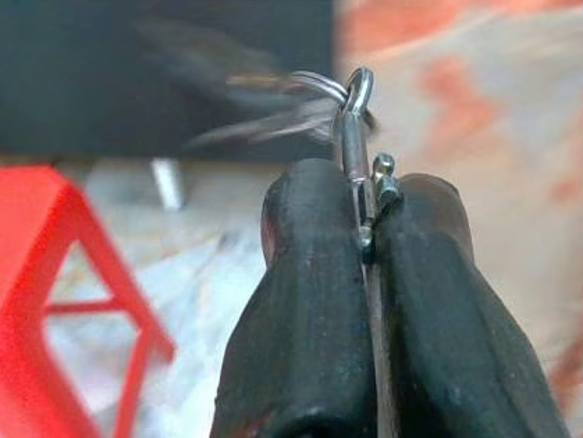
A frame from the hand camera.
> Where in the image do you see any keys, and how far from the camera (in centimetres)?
(348,135), 11.9 centimeters
